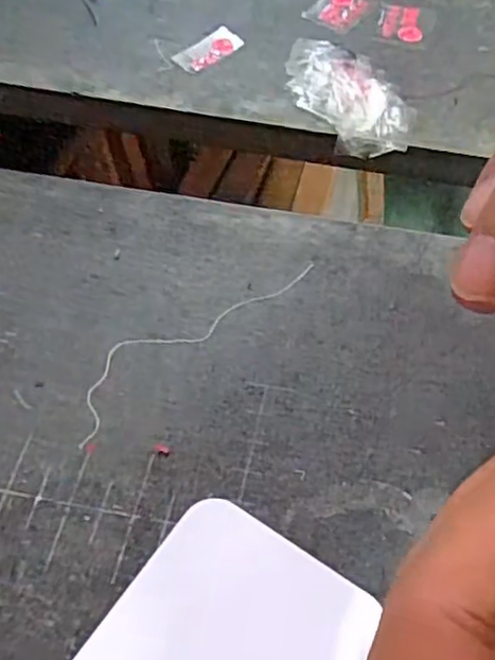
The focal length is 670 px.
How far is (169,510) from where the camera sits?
0.664ft

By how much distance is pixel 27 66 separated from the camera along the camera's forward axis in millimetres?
314

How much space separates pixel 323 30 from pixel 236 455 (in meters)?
0.214

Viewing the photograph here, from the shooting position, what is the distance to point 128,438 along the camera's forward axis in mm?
216

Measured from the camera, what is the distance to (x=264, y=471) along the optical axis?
0.208 meters

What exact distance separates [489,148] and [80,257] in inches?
6.71

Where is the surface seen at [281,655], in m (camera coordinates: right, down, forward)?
(0.009, 0.085, 0.172)

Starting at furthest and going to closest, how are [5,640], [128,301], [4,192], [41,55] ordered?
[41,55] > [4,192] > [128,301] > [5,640]

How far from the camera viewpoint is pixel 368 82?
294 mm

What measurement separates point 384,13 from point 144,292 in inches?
7.34

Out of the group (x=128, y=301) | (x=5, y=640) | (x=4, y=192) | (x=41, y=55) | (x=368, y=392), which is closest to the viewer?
(x=5, y=640)

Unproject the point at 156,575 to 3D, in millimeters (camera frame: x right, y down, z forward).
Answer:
(-25, 68, 185)

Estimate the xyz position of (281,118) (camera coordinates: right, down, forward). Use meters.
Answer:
(0.015, -0.090, 0.289)

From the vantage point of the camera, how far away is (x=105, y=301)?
245mm

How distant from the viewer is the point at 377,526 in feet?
0.641

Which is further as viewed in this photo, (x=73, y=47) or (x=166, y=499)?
(x=73, y=47)

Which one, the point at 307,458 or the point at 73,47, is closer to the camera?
the point at 307,458

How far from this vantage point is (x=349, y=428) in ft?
0.699

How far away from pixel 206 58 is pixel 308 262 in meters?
0.123

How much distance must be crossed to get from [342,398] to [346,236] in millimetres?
69

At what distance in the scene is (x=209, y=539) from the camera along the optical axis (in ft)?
0.622

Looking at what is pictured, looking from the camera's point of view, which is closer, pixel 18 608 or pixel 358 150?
pixel 18 608

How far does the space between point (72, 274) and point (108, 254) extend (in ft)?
0.049
